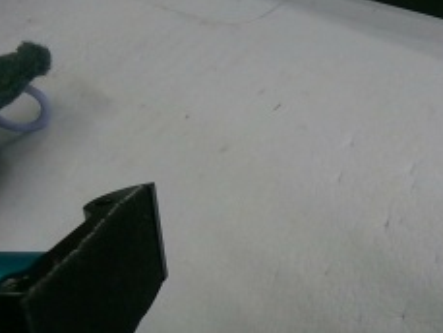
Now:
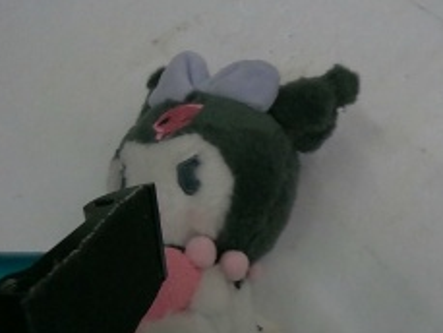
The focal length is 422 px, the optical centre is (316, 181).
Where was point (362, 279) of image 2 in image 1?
[69, 213]
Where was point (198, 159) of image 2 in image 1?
out of view
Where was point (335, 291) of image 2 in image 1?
[43, 228]
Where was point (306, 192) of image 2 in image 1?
[35, 161]
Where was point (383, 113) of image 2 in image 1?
[115, 87]
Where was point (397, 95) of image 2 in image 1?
[130, 72]
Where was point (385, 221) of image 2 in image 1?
[99, 165]
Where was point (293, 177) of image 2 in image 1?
out of view
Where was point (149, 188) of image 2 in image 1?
on the gripper
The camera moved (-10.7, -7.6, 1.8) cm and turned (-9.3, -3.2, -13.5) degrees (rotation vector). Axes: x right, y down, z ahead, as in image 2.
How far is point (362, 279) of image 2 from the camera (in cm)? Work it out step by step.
In image 1: (69, 213)
Lens distortion: small
Without the rotation = (69, 213) rotated by (9.3, 3.2, 13.5) degrees = (104, 90)
Parallax in x = 104 − 362 = -258 px
Pixels from centre = 104 − 316 = -212 px
Depth = (focal length × move right − pixels from centre × move ahead) ÷ parallax = (422 × (-10.7) − (-212) × 1.8) ÷ (-258) = (-4515.4 − (-381.6)) ÷ (-258) = -4133.8 ÷ (-258) = 16.0 cm
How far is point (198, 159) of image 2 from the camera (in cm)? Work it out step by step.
In image 1: out of view, so can't triangulate
Estimated depth ≈ 12.3 cm
